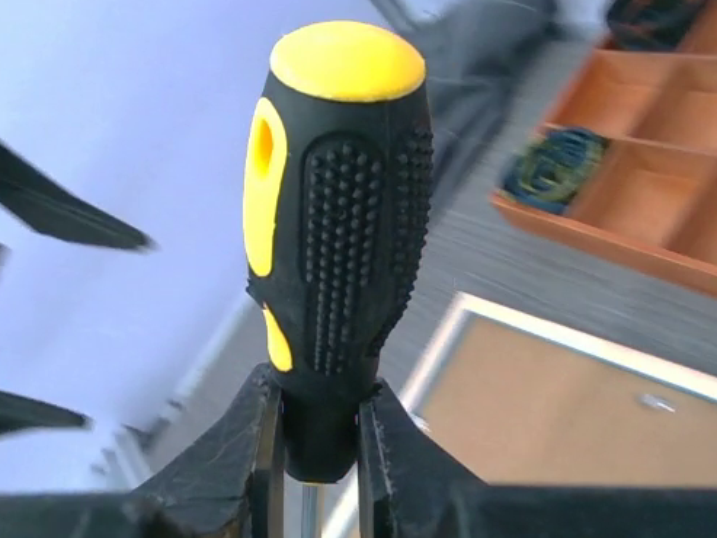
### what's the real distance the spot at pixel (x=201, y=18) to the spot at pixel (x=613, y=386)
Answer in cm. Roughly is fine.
That's roughly 65cm.

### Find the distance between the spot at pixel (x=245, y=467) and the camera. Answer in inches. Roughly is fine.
Approximately 3in.

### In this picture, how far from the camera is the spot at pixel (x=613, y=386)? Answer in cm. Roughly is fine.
I'd say 48cm.

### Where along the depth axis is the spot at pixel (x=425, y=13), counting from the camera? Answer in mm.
Approximately 933mm.

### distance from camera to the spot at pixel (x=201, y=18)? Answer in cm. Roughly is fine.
Close to 80cm.

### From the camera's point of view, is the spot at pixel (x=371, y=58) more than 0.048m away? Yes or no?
Yes

